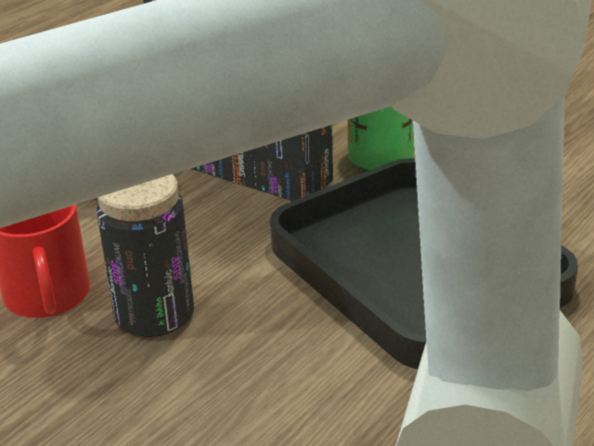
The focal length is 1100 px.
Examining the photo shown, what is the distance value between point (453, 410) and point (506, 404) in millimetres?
29

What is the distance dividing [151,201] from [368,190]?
29.6 centimetres

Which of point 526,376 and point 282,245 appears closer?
point 526,376

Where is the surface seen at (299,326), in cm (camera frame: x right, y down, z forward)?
(0.2, 8.9, 94.8)

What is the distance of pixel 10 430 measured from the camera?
855 millimetres

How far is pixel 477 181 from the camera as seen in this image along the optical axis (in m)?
0.535

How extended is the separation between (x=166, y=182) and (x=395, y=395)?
251 mm

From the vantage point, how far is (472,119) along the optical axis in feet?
1.637

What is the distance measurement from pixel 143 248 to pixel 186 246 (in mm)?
47

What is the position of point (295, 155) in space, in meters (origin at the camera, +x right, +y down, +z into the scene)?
(-0.001, -0.066, 1.074)

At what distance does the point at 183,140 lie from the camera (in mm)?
462

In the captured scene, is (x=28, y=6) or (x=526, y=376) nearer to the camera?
(x=526, y=376)

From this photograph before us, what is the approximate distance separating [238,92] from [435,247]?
163 millimetres

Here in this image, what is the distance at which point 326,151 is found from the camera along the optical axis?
1106 mm

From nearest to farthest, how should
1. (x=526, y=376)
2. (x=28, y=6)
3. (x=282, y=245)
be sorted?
(x=526, y=376), (x=282, y=245), (x=28, y=6)

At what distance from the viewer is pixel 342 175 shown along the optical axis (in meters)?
1.147

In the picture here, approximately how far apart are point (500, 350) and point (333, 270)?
38.0 cm

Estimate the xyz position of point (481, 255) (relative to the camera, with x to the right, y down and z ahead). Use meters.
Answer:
(0.093, 0.016, 0.559)

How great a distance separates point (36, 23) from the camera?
1494 mm

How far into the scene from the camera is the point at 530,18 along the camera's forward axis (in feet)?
1.525

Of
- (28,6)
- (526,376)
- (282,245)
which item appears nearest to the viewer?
(526,376)

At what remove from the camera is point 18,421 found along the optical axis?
2.831ft
